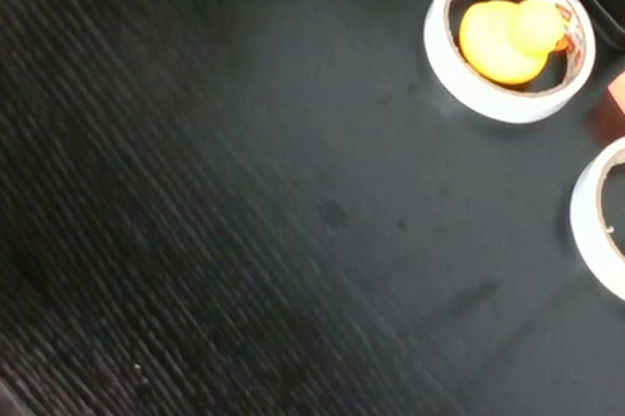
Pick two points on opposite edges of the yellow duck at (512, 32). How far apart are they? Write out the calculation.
Real span ≈ 4.3 cm
Edge pixels: (512, 3), (512, 84)
Span in pixels = 84 - 3 = 81 px
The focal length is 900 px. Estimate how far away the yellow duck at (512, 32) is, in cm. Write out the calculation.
Distance from the camera = focal length × real span / span in pixels = 900 × 4.3 / 81 = 47.8 cm
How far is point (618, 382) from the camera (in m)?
0.455
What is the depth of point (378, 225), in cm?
44.6
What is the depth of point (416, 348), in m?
0.429
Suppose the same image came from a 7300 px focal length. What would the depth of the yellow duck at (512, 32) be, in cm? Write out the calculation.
Distance from the camera = focal length × real span / span in pixels = 7300 × 4.3 / 81 = 387.5 cm
